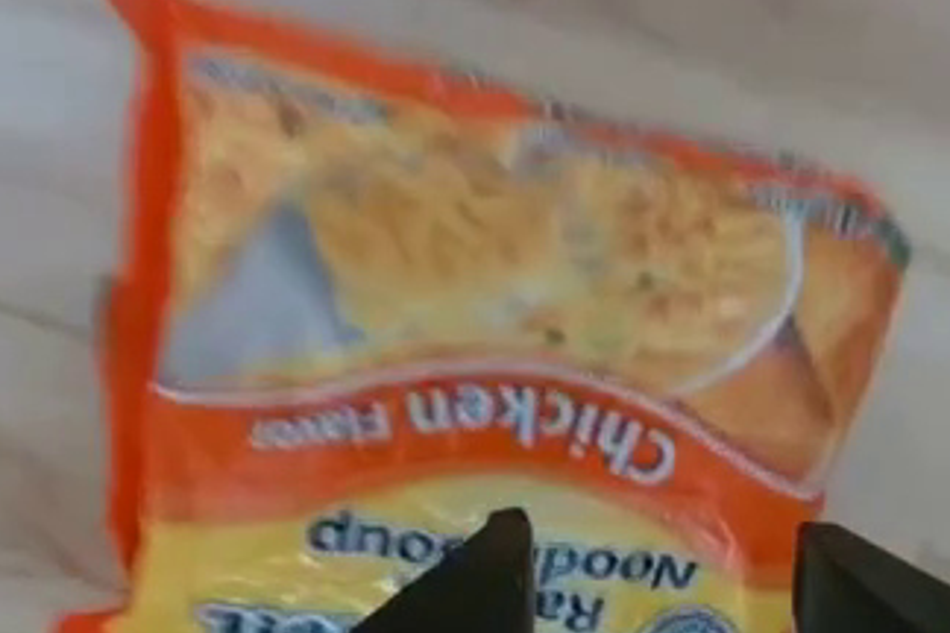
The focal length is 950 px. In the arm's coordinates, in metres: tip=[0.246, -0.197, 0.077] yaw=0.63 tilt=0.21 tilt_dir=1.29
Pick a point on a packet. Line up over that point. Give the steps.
Packet: at (479, 367)
Going straight down, the gripper lands at: (592, 433)
Error right in the image: about -0.019 m
Error up in the image: about 0.011 m
Image right, in the arm's axes = (cos(yaw), sin(yaw)) = (cos(0.63), sin(0.63)) = (0.808, 0.589)
Image up, in the arm's axes = (-sin(yaw), cos(yaw)) = (-0.589, 0.808)
Move = error right * image right + error up * image up = -0.019 * (0.808, 0.589) + 0.011 * (-0.589, 0.808) = (-0.022, -0.002) m
New position = tip + move = (0.246, -0.197) + (-0.022, -0.002) = (0.224, -0.199) m
Length of the move = sqrt((-0.022)^2 + (-0.002)^2) = 0.022 m
Lined up already (within 0.02 m)? 0.022 >= 0.02, so no
